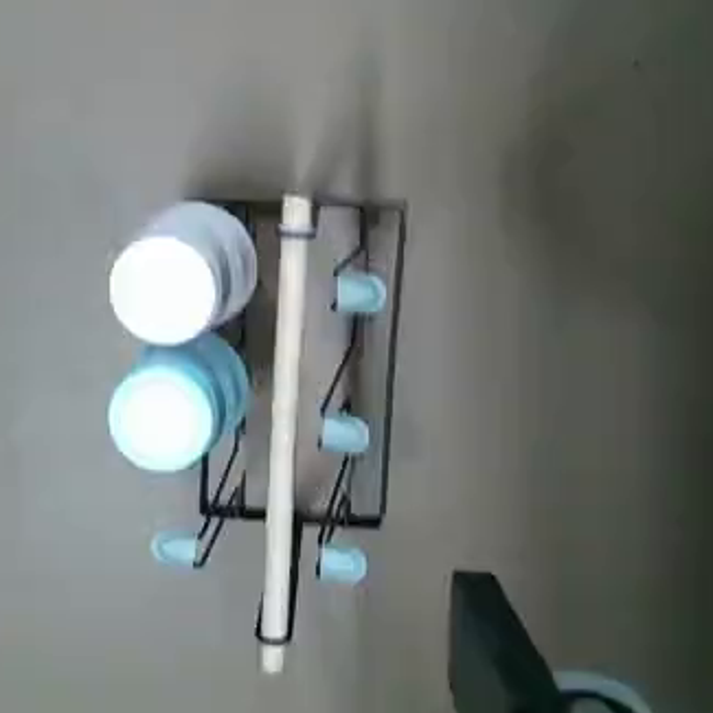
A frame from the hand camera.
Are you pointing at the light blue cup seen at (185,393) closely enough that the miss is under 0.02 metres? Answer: no
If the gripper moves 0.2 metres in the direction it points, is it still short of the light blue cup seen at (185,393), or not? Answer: yes
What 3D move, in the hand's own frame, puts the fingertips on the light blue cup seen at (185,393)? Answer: 0.029 metres to the left, 0.030 metres down, 0.278 metres forward
